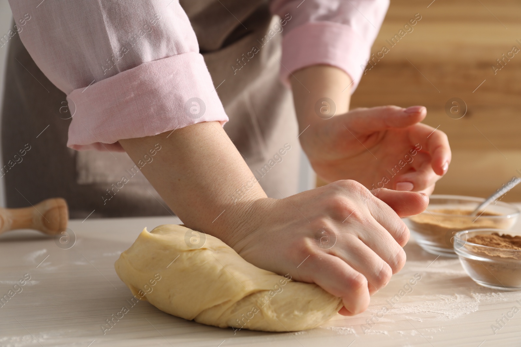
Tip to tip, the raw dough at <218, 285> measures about 8.1 inches.
